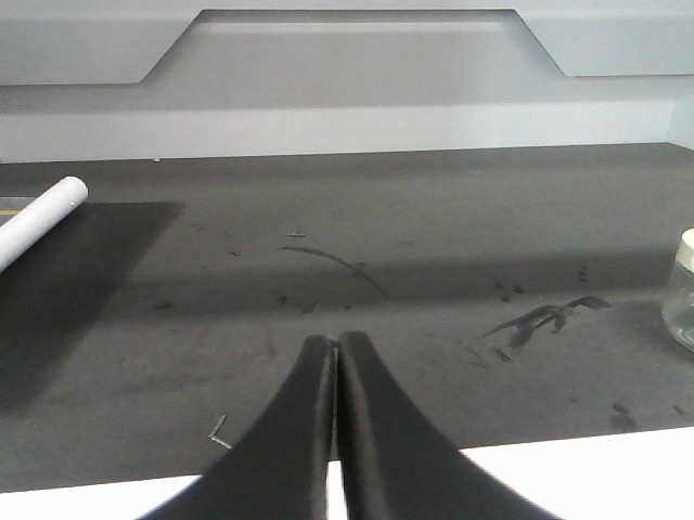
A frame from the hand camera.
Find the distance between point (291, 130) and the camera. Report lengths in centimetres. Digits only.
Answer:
95
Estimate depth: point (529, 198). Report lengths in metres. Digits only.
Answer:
0.74
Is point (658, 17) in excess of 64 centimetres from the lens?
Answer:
yes
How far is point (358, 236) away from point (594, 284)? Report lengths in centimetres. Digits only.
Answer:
25
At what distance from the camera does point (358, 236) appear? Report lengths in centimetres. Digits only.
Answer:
62
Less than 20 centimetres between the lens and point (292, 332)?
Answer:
no
